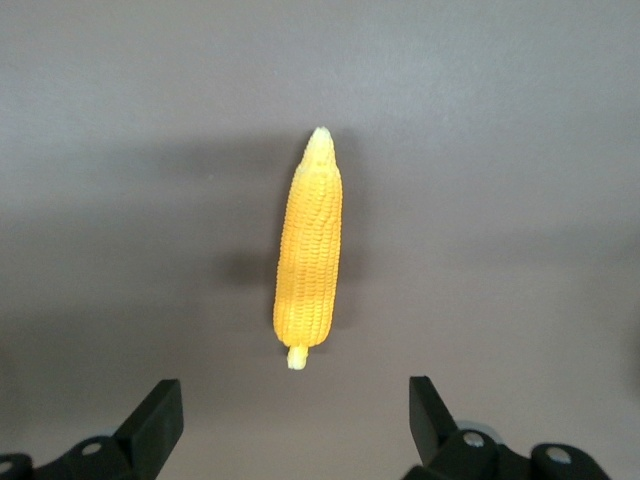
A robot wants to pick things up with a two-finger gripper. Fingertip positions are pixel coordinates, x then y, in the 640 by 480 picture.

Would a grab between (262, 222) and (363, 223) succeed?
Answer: Yes

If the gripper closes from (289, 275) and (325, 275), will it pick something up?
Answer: No

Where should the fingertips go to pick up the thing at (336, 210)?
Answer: [[269, 249], [350, 258]]

